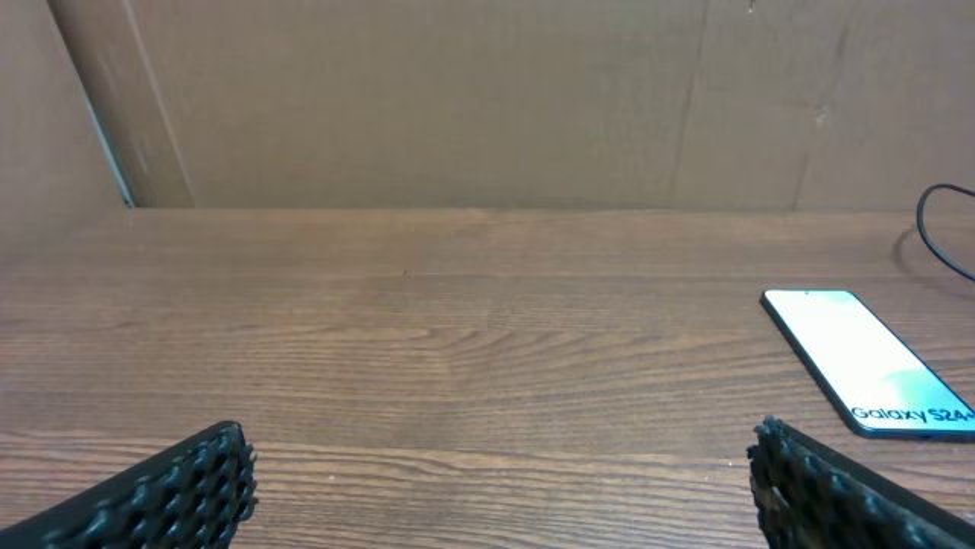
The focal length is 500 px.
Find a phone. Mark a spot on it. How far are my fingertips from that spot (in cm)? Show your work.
Where the fingertips would meet: at (483, 450), depth: about 9.5 cm
Phone: at (895, 403), depth: about 30.6 cm
Ahead = object depth - fingertip depth = 30.6 - 9.5 = 21.1 cm
Right of the fingertips: about 25.4 cm
Down from the fingertips: about 4.6 cm
Straight-line distance = sqrt(ahead^2 + right^2 + down^2) = sqrt(21.1^2 + 25.4^2 + 4.6^2) = 33.3 cm
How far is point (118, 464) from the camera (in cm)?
29.8
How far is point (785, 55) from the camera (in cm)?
51.1
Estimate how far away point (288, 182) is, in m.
0.648
